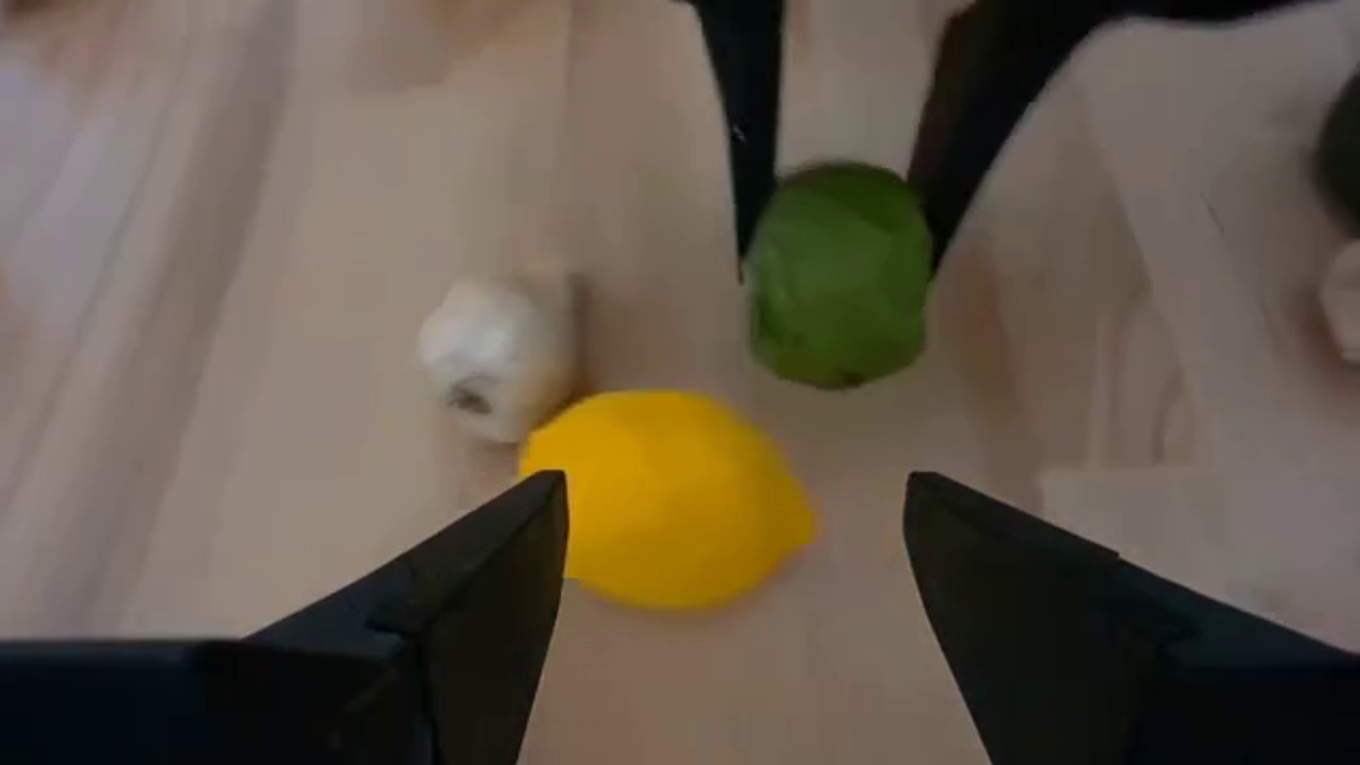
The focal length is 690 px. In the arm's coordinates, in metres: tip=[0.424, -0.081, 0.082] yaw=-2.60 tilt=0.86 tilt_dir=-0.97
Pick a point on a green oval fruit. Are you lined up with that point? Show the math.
Green oval fruit: at (838, 258)
Where the gripper would land if lowered straight down: (747, 584)
Error right in the picture ≈ 0.022 m
Error up in the picture ≈ 0.056 m
Picture right, in the arm's axes = (cos(yaw), sin(yaw)) = (cos(-2.60), sin(-2.60)) = (-0.857, -0.516)
Picture up, in the arm's axes = (-sin(yaw), cos(yaw)) = (0.516, -0.857)
Move = error right * picture right + error up * picture up = 0.022 * (-0.857, -0.516) + 0.056 * (0.516, -0.857) = (0.010, -0.059) m
Goal = tip + move = (0.424, -0.081) + (0.010, -0.059) = (0.434, -0.140) m
Distance to move = sqrt(0.010^2 + (-0.059)^2) = 0.060 m
Lined up (within 0.02 m)? 0.060 >= 0.02, so no
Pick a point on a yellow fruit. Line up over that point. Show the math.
Yellow fruit: at (691, 513)
Where the gripper would land if lowered straight down: (747, 584)
Error right in the picture ≈ -0.011 m
Error up in the picture ≈ 0.011 m
Picture right, in the arm's axes = (cos(yaw), sin(yaw)) = (cos(-2.60), sin(-2.60)) = (-0.857, -0.516)
Picture up, in the arm's axes = (-sin(yaw), cos(yaw)) = (0.516, -0.857)
Move = error right * picture right + error up * picture up = -0.011 * (-0.857, -0.516) + 0.011 * (0.516, -0.857) = (0.015, -0.004) m
Goal = tip + move = (0.424, -0.081) + (0.015, -0.004) = (0.439, -0.085) m
Distance to move = sqrt(0.015^2 + (-0.004)^2) = 0.016 m
Lined up to begin with (within 0.02 m)? 0.016 < 0.02, so yes
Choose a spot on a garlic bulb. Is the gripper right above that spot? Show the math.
Garlic bulb: at (498, 332)
Where the gripper would land if lowered straight down: (747, 584)
Error right in the picture ≈ -0.058 m
Error up in the picture ≈ 0.058 m
Picture right, in the arm's axes = (cos(yaw), sin(yaw)) = (cos(-2.60), sin(-2.60)) = (-0.857, -0.516)
Picture up, in the arm's axes = (-sin(yaw), cos(yaw)) = (0.516, -0.857)
Move = error right * picture right + error up * picture up = -0.058 * (-0.857, -0.516) + 0.058 * (0.516, -0.857) = (0.080, -0.020) m
Goal = tip + move = (0.424, -0.081) + (0.080, -0.020) = (0.504, -0.101) m
Distance to move = sqrt(0.080^2 + (-0.020)^2) = 0.082 m
Lined up (within 0.02 m)? 0.082 >= 0.02, so no
